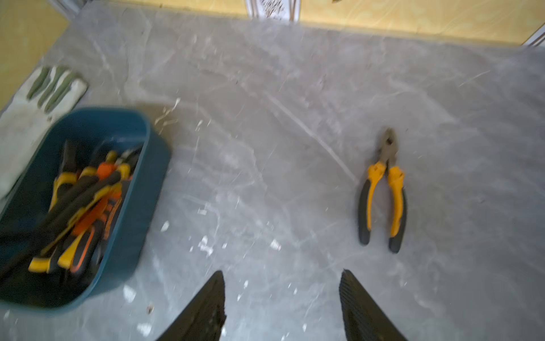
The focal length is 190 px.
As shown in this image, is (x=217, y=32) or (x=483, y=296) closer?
(x=483, y=296)

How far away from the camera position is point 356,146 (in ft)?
1.004

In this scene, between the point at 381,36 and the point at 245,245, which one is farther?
the point at 381,36

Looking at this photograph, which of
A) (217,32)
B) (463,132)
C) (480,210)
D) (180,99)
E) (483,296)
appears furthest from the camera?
(217,32)

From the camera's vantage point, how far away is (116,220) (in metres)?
0.246

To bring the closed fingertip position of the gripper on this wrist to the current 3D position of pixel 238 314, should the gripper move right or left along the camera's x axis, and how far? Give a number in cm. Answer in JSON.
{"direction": "left", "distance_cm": 5.2}

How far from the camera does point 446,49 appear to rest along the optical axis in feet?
1.182

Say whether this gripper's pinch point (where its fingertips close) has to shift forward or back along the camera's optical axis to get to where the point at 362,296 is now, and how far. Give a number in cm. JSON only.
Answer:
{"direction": "back", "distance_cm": 2.1}

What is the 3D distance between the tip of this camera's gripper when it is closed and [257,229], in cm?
18.6

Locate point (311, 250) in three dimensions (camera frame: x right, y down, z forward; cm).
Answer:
(4.6, 10.0, 26.2)

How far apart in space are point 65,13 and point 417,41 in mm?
827

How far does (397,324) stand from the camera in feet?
0.747

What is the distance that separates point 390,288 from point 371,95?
0.916 ft

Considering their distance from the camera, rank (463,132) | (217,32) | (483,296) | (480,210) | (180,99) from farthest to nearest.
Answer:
(217,32), (180,99), (463,132), (480,210), (483,296)

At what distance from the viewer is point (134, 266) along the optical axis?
265mm

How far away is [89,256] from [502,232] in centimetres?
52.5

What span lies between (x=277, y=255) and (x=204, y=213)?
12.4 cm

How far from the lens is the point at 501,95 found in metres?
0.319

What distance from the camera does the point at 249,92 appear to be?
0.359 meters

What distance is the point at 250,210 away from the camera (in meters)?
0.286

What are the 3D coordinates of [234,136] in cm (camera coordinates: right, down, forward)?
(-7.6, -5.6, 33.0)

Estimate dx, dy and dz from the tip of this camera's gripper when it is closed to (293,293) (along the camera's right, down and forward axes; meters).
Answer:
(0.019, 0.095, 0.152)

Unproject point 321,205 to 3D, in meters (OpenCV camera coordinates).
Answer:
(0.063, 0.047, 0.280)

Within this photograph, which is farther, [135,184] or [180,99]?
[180,99]

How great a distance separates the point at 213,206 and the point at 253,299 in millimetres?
132

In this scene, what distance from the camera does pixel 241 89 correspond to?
0.362 m

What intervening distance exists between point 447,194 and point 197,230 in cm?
36.3
